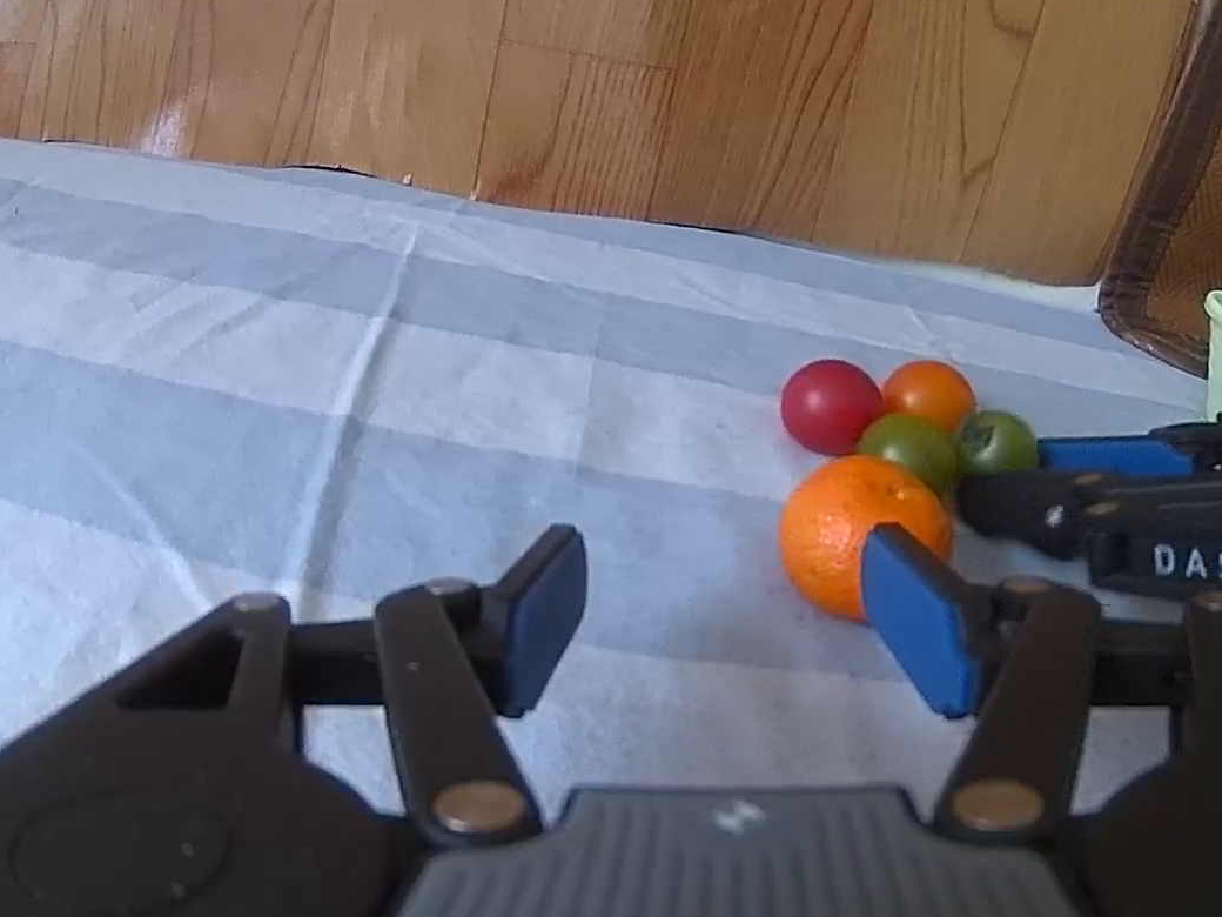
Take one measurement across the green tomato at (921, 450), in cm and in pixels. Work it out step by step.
Real span ~ 2.8 cm
Edge pixels: (870, 424), (958, 470)
Span in the image = sqrt((958 - 870)**2 + (470 - 424)**2) = 99 px
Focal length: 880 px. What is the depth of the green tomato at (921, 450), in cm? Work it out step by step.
Depth = focal length * real span / span in the image = 880 * 2.8 / 99 = 24.9 cm
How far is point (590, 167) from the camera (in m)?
0.427
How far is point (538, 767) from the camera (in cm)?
14.5
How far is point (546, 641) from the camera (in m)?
0.112
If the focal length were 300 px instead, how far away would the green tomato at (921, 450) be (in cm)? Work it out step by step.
Depth = focal length * real span / span in the image = 300 * 2.8 / 99 = 8.5 cm
